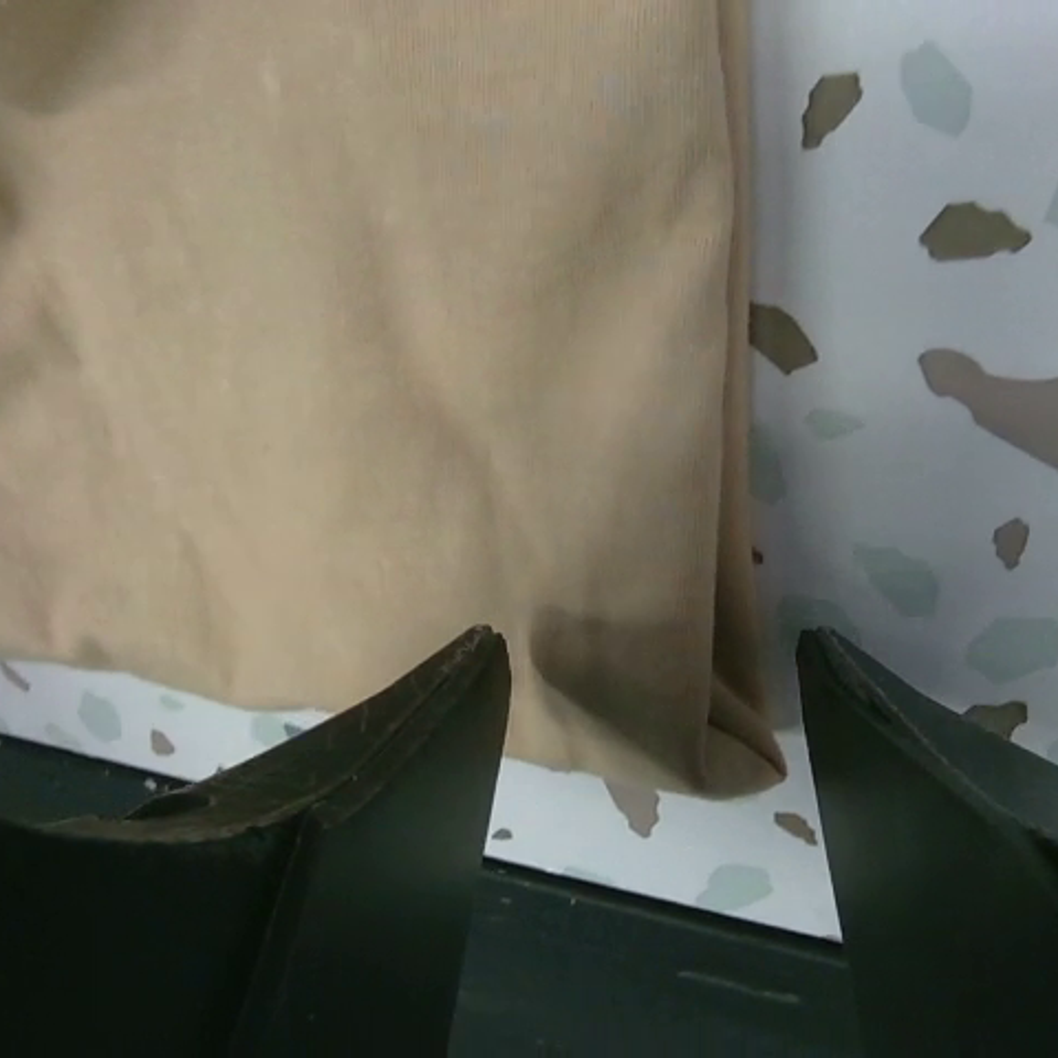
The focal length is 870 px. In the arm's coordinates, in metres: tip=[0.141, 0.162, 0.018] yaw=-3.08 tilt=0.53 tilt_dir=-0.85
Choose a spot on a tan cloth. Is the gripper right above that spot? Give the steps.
Tan cloth: pixel (340, 307)
Spot straight below the gripper: (651, 646)
Error right in the image ~ -0.054 m
Error up in the image ~ 0.053 m
Image right, in the arm's axes = (cos(yaw), sin(yaw)) = (cos(-3.08), sin(-3.08)) = (-0.998, -0.062)
Image up, in the arm's axes = (-sin(yaw), cos(yaw)) = (0.062, -0.998)
Move = error right * image right + error up * image up = -0.054 * (-0.998, -0.062) + 0.053 * (0.062, -0.998) = (0.057, -0.050) m
Goal = tip + move = (0.141, 0.162) + (0.057, -0.050) = (0.198, 0.112) m
Distance to move = sqrt(0.057**2 + (-0.050)**2) = 0.076 m
Lined up (within 0.02 m)? 0.076 >= 0.02, so no
